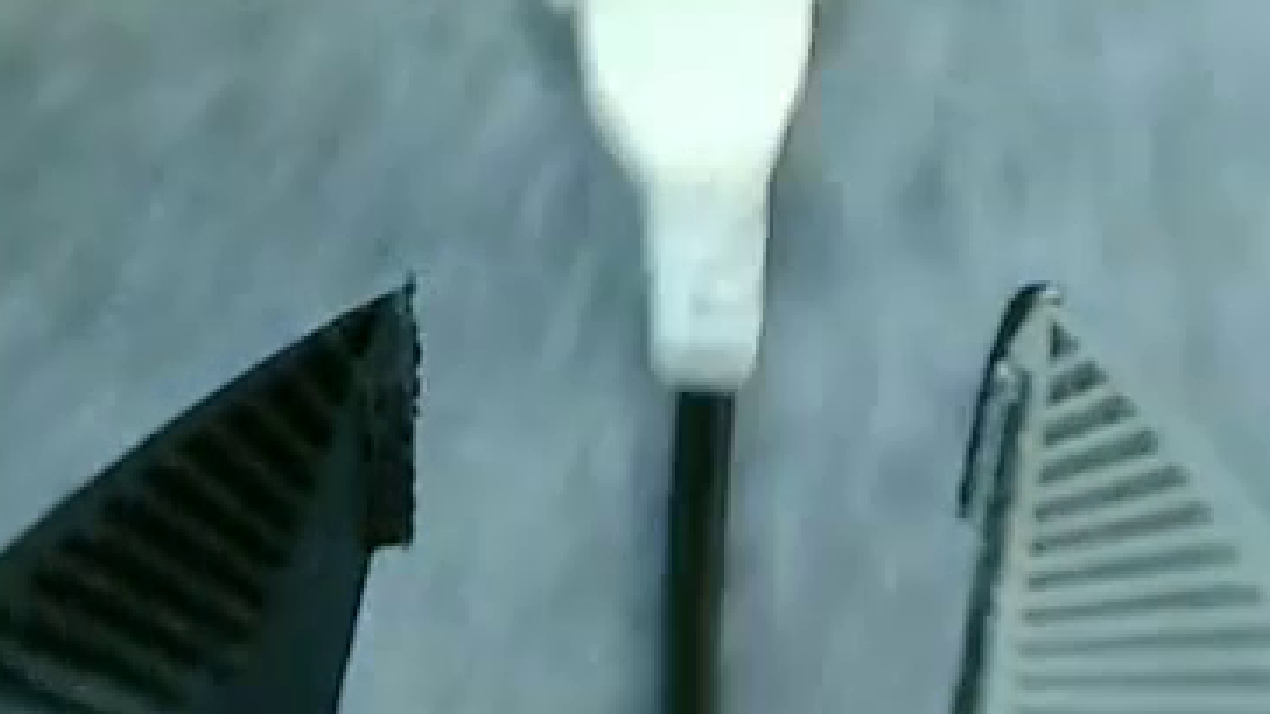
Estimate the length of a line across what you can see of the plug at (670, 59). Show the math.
Actual size ~ 2.1 cm
Endpoints: (579, 41), (803, 85)
Apparent size = sqrt((803 - 579)**2 + (85 - 41)**2) = 228 px
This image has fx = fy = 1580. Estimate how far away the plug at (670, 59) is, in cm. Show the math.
Distance = focal length * actual size / apparent size = 1580 * 2.1 / 228 = 14.6 cm
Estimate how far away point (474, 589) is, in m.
0.163
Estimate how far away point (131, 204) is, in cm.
16.7
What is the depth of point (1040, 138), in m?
0.144
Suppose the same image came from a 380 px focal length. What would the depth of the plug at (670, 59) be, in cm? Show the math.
Distance = focal length * actual size / apparent size = 380 * 2.1 / 228 = 3.5 cm
